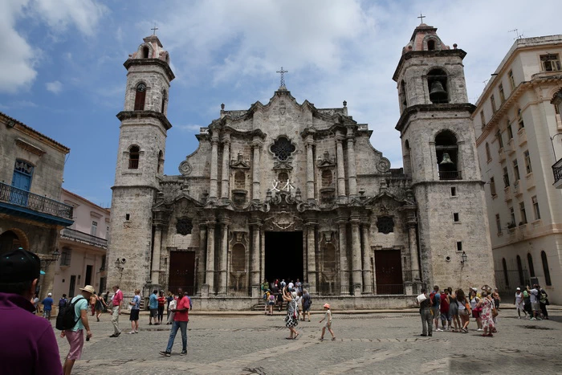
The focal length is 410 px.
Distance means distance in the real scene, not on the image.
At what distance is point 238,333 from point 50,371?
12.9 m

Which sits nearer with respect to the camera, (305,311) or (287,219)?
(305,311)

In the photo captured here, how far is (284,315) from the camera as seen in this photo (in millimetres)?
22109

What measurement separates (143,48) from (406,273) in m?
24.2

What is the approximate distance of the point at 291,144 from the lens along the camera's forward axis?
97.7 feet

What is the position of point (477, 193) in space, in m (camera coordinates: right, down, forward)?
(12.41, 0.41, 25.67)

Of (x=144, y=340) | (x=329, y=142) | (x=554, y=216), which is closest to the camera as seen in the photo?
(x=144, y=340)

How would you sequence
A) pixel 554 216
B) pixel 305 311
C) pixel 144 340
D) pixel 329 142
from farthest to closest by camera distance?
pixel 329 142 → pixel 554 216 → pixel 305 311 → pixel 144 340

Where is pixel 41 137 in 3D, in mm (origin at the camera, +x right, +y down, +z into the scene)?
(-12508, -2598, 21188)

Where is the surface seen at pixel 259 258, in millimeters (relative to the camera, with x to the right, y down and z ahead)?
(-1394, 4681, 26594)

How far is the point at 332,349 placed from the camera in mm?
10648

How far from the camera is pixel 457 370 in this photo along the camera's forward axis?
803 centimetres

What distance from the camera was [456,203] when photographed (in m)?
25.6

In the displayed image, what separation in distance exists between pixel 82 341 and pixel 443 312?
12859 millimetres

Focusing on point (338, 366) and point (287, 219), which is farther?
point (287, 219)

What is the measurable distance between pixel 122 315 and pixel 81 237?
38.8 ft

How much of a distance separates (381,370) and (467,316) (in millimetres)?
7920

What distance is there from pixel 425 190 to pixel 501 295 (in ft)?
43.4

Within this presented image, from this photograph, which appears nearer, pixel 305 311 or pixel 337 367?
pixel 337 367

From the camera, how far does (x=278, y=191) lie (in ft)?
93.4

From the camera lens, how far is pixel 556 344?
36.8 ft

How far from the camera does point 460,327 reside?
14.4 m

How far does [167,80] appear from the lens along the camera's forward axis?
3062 centimetres
